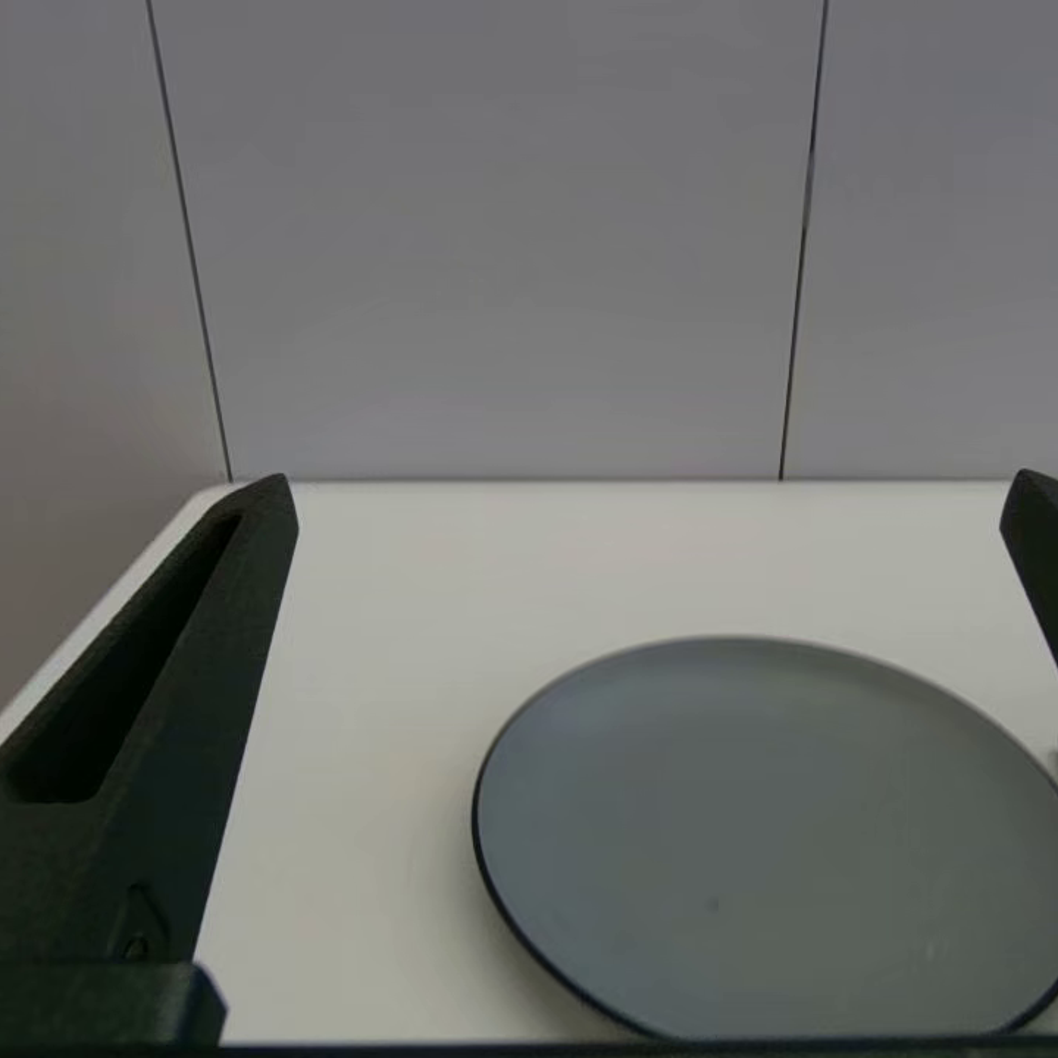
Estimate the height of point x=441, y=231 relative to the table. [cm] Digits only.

17.9

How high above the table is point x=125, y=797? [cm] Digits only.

22.3

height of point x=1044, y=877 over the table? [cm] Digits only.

1.7

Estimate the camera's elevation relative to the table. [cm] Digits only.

27.3

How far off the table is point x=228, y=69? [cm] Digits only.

27.3

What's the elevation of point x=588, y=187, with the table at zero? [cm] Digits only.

20.5

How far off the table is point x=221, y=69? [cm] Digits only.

27.3

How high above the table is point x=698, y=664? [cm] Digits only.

1.9

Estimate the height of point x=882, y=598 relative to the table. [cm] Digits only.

0.0

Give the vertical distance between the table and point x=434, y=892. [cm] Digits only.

0.0

